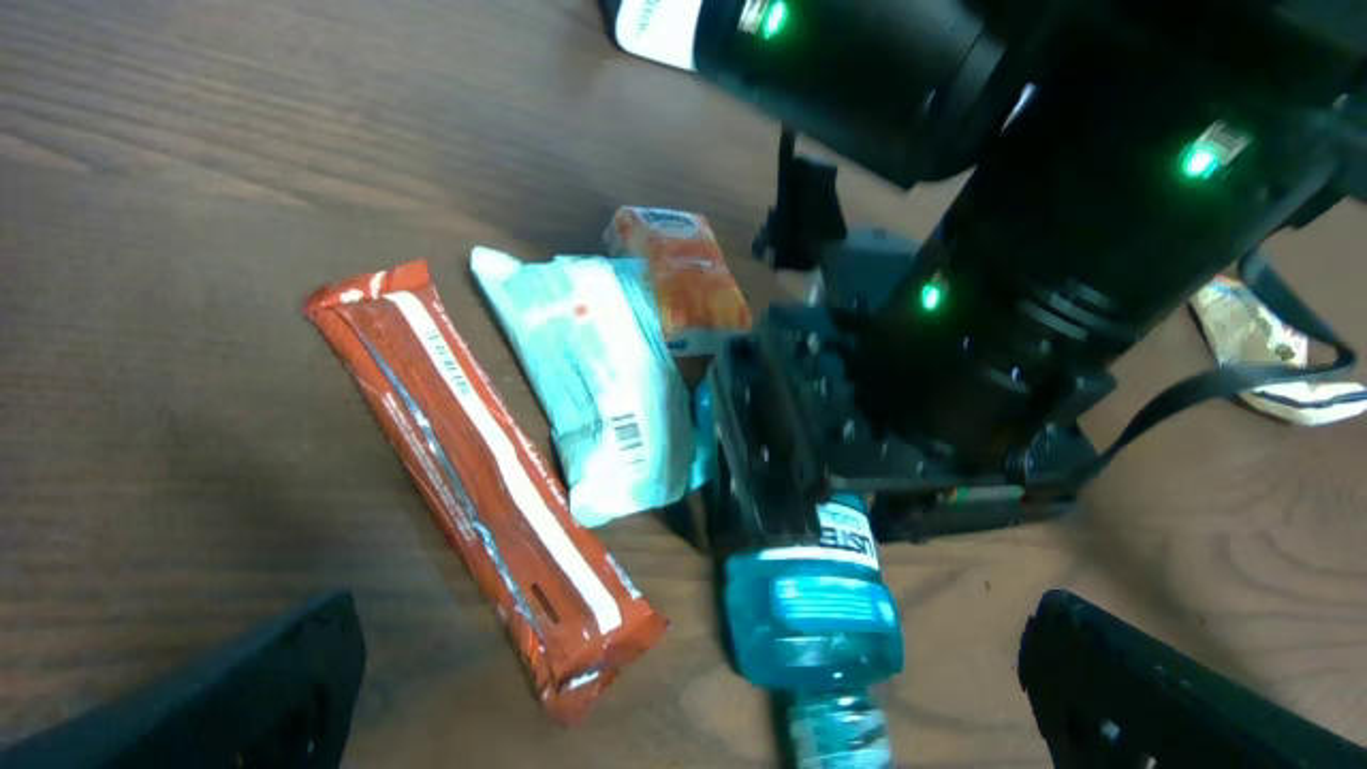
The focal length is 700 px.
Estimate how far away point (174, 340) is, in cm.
23.2
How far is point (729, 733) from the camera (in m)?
0.243
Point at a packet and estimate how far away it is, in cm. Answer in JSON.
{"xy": [582, 620], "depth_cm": 23.0}
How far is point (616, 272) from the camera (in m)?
0.285
